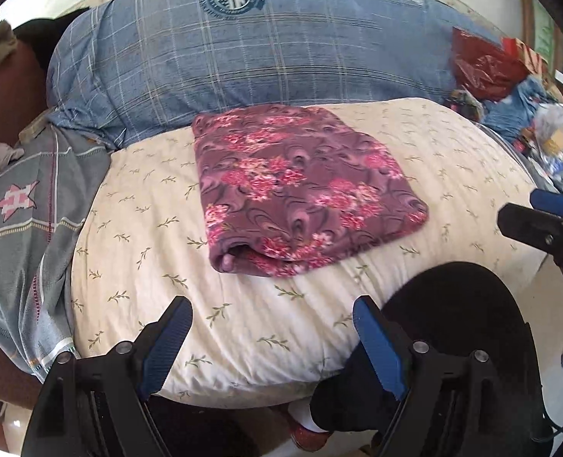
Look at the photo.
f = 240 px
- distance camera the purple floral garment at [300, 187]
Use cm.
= 20
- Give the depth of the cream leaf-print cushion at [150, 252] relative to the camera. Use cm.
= 20
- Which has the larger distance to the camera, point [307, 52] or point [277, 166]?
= point [307, 52]
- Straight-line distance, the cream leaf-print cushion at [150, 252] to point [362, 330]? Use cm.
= 19
